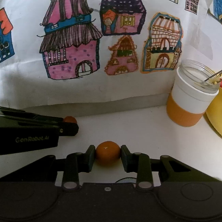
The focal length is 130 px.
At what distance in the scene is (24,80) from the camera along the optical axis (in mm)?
148

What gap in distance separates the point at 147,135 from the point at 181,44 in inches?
6.71

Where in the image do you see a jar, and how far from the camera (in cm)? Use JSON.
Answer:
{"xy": [190, 100], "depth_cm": 17.7}

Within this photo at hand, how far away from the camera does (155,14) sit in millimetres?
132

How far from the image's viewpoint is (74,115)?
0.216 meters

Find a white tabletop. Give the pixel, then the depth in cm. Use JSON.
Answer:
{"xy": [140, 130], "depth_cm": 20.9}

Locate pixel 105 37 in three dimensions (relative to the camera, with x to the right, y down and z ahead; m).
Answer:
(-0.006, -0.091, 0.139)

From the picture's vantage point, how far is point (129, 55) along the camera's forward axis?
16.4 cm

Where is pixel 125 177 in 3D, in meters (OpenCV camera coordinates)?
(0.019, 0.084, 0.147)

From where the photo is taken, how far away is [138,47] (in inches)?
6.29

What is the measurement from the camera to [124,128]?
8.22 inches

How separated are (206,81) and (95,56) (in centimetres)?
17.9

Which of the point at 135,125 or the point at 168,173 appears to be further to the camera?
the point at 135,125

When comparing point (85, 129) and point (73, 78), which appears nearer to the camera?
point (73, 78)

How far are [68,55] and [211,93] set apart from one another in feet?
0.700

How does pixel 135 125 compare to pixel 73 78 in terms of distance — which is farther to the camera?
pixel 135 125

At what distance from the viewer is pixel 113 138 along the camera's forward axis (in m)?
0.193

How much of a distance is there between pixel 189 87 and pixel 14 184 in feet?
0.720

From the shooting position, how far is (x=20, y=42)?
11.6 cm
